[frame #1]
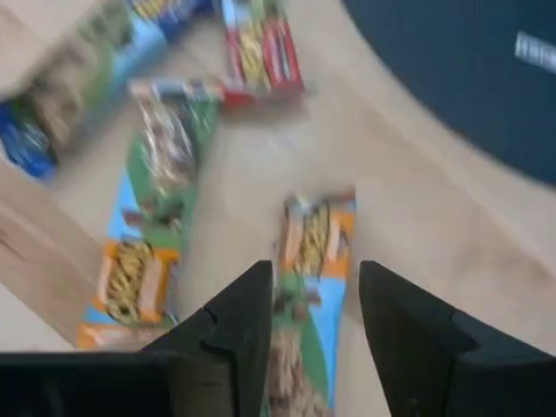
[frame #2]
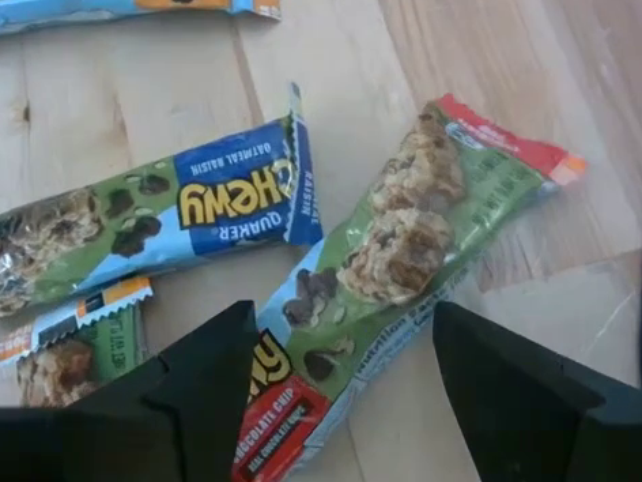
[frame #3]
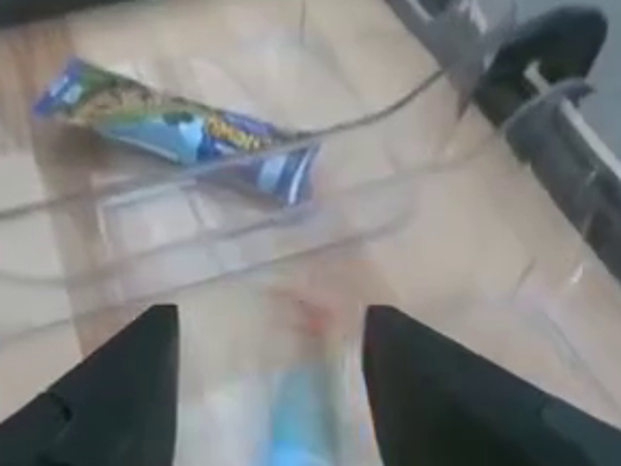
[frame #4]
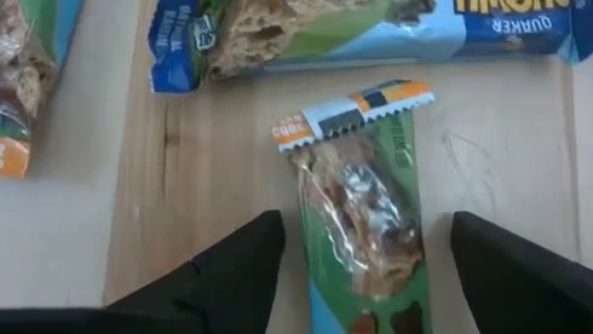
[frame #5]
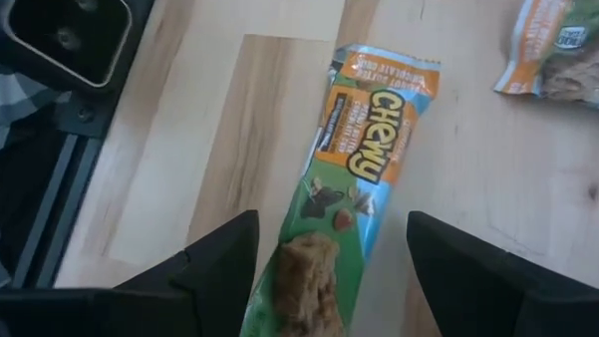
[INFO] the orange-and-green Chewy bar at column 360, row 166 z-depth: 11.1 cm
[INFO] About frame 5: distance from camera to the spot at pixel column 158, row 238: 13.5 cm
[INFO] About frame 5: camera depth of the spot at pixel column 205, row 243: 7.9 cm
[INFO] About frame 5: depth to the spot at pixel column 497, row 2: 13.4 cm
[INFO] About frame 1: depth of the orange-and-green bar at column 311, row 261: 16.8 cm
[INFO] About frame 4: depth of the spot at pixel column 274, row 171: 11.6 cm
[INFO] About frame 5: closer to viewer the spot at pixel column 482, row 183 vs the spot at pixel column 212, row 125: the spot at pixel column 482, row 183
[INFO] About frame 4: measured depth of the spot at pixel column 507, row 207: 11.0 cm
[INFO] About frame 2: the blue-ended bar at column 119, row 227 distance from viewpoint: 11.8 cm
